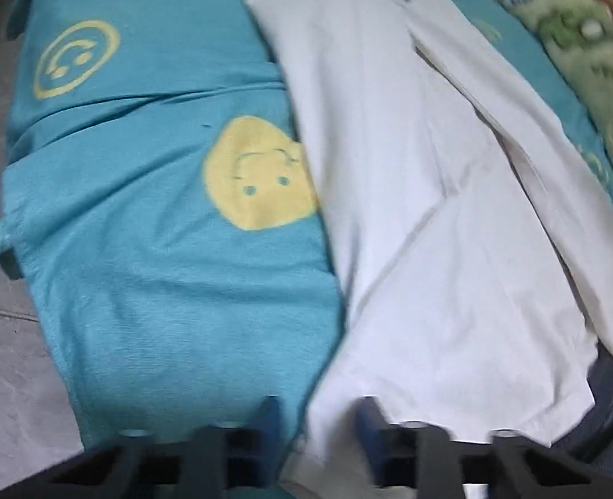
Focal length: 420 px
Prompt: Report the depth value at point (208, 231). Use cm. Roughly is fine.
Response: Approximately 20 cm

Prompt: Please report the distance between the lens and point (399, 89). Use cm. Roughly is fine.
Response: Approximately 28 cm

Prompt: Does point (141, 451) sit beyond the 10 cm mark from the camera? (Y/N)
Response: N

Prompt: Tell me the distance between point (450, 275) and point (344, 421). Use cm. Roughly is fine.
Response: Approximately 10 cm

